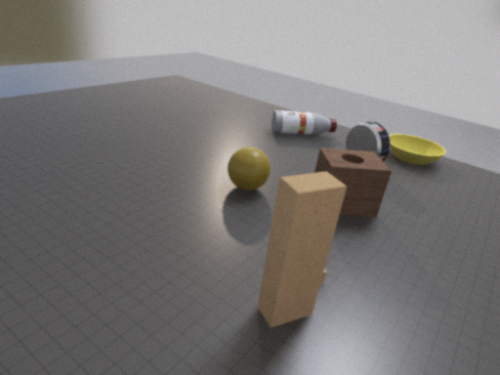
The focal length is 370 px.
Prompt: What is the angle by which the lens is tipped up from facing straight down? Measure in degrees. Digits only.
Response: 62

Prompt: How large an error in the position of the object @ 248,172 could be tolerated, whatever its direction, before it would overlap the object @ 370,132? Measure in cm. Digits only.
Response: 22

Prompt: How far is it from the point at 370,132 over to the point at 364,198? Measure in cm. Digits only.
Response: 19

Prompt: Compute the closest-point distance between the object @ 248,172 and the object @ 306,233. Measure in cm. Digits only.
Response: 20

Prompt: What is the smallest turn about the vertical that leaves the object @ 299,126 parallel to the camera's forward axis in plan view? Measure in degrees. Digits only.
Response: 79

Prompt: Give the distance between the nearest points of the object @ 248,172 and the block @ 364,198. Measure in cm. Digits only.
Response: 7

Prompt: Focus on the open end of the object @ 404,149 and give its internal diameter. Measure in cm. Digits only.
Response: 11

